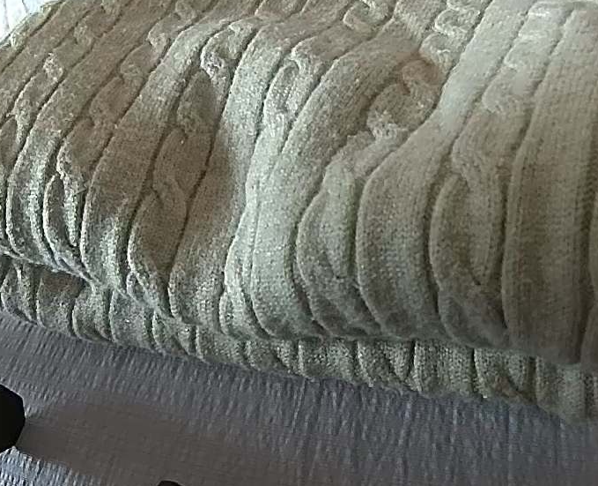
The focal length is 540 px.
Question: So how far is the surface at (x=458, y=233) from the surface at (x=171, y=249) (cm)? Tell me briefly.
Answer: About 6.8 cm apart.

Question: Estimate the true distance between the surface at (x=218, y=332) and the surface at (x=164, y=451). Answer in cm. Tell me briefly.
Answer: Roughly 3.5 cm.

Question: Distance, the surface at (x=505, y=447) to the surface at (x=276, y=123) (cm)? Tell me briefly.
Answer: 8.9 cm

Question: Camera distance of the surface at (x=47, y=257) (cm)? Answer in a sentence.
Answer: The camera is 13.3 cm from the surface at (x=47, y=257).

